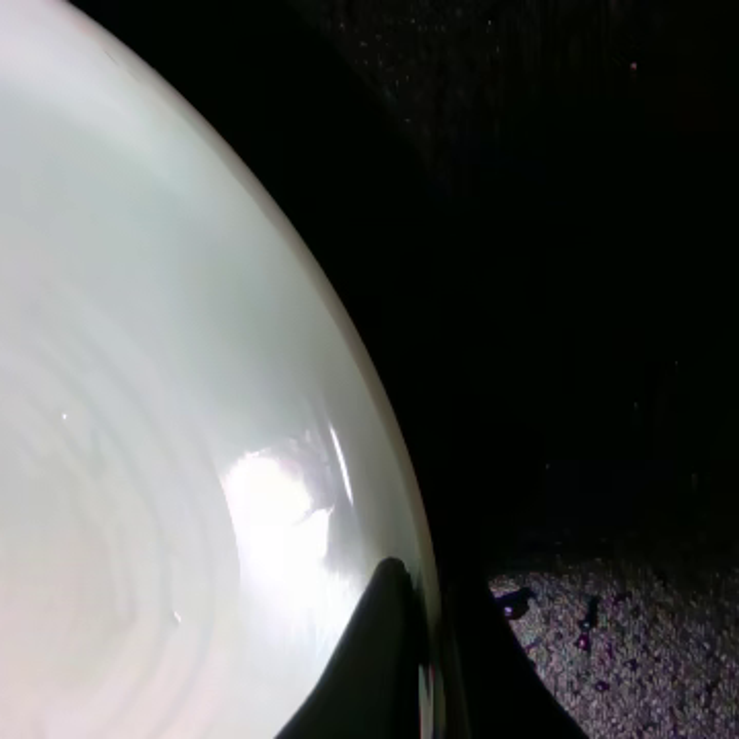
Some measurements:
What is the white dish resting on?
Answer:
A dark speckled surface
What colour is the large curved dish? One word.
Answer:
White
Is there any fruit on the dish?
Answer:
No, there is no fruit on the dish.
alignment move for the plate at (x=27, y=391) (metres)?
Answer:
0.063 m to the left, 0.022 m up
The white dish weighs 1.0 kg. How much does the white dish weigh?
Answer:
The white dish weighs 1.0 kg.
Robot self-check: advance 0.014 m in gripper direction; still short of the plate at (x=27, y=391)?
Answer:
Yes
